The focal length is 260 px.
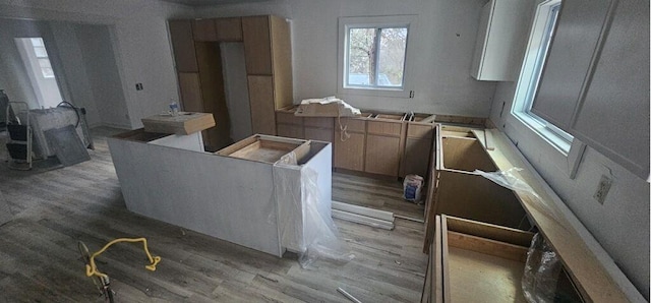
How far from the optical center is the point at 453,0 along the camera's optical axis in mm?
3029

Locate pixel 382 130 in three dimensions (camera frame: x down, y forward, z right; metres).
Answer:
(-0.26, 3.29, 0.72)

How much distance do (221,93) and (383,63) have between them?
9.06 feet

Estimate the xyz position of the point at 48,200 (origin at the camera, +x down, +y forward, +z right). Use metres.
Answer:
(0.55, 2.93, -3.11)

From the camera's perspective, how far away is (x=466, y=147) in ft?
8.41

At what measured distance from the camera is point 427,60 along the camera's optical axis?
10.9 feet

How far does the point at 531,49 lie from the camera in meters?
2.19

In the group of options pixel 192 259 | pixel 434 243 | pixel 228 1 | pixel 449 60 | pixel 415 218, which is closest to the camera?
pixel 434 243

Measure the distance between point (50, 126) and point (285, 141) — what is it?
12.7ft

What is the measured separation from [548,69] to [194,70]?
14.0ft

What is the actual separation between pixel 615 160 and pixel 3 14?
5.00 m

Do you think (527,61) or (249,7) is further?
(249,7)

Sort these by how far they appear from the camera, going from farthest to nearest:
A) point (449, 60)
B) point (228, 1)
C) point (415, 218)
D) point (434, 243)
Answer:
point (228, 1)
point (449, 60)
point (415, 218)
point (434, 243)

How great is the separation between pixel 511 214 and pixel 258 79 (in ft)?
10.8

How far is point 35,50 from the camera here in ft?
16.7

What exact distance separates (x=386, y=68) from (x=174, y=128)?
2685mm

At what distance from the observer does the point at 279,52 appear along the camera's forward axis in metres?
3.66

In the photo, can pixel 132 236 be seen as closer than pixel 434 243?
No

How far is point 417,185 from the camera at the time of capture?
288cm

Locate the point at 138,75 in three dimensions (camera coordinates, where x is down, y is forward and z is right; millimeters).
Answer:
(-1168, 4027, -2878)

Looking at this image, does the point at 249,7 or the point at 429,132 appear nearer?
the point at 429,132

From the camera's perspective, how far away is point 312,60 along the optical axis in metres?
3.85

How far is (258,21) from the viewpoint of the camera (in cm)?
345
